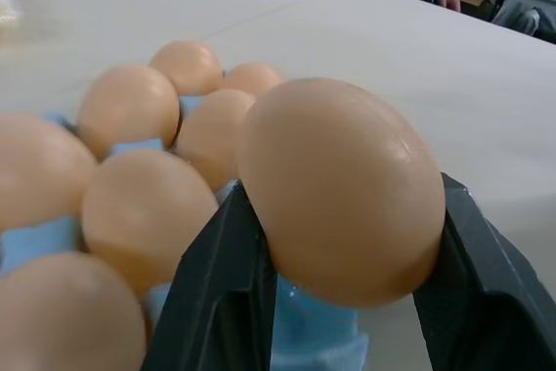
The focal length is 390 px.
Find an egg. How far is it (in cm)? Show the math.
Location: (342, 179)
Opposite edges: (302, 80), (389, 301)
Size in pixels = √((389 − 302)² + (301 − 80)²) = 238 px
Physical size ≈ 4.5 cm
Distance from the camera = focal length × physical size / size in pixels = 390 × 4.5 / 238 = 7.4 cm
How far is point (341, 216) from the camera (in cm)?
6.6
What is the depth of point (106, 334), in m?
0.090
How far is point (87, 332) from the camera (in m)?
0.088
